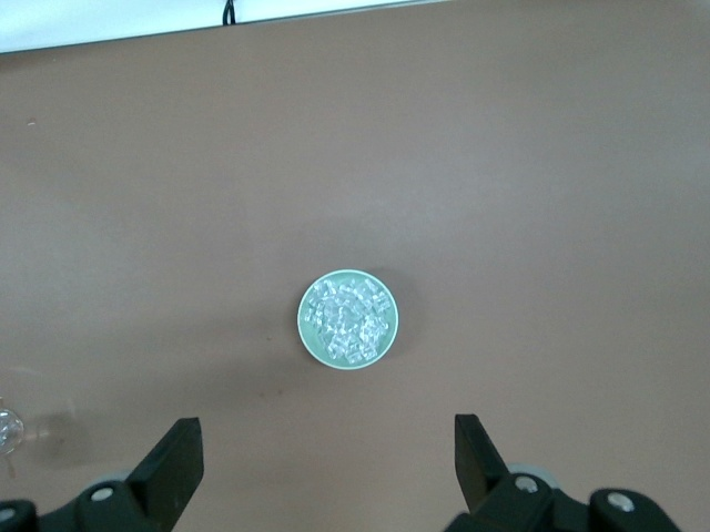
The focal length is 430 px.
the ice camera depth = 58.9 cm.
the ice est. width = 10.8 cm.
